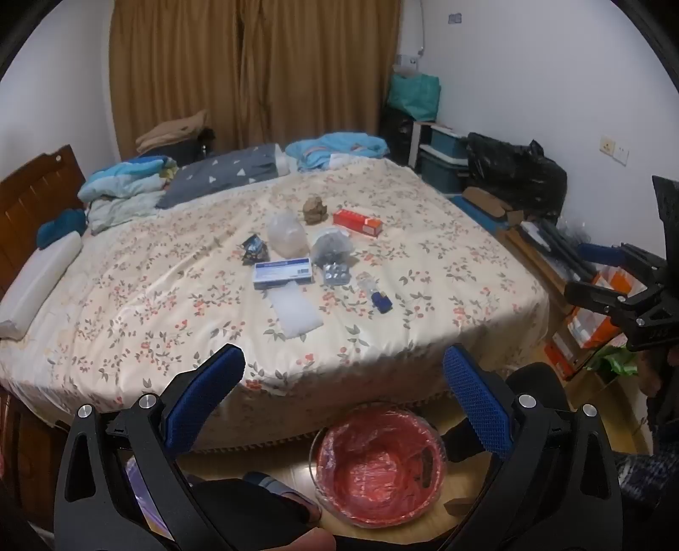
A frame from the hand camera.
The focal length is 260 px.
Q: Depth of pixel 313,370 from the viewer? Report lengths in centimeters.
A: 41.9
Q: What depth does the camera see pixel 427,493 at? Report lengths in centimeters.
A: 42.7
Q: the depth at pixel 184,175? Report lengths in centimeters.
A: 107.5
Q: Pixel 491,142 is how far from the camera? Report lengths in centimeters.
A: 125.0
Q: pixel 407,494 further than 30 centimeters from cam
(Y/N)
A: Y
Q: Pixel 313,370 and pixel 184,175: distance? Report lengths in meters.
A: 1.181
